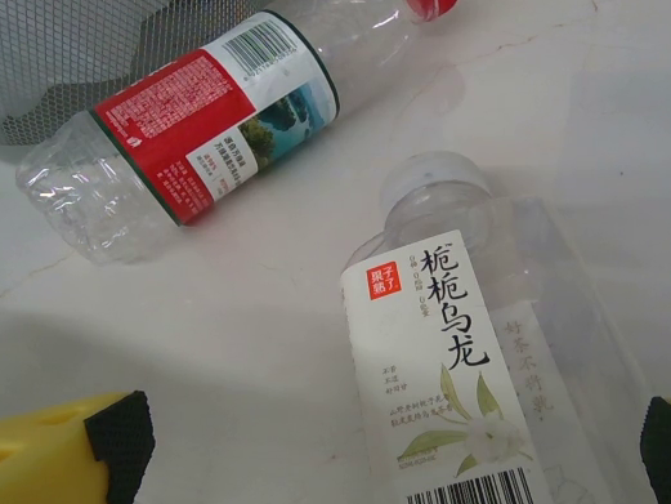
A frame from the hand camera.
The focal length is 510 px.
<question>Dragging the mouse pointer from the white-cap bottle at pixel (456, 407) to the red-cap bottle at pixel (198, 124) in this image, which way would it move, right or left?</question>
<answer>Left</answer>
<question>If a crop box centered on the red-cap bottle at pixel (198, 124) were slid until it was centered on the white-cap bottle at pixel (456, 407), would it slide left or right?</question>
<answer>Right</answer>
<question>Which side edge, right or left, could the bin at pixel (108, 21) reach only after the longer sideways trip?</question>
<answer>Right</answer>
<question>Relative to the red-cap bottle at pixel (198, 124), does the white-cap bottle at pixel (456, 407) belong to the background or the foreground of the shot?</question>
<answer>The foreground</answer>
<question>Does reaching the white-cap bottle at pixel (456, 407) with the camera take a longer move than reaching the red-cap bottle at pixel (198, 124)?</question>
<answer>No</answer>
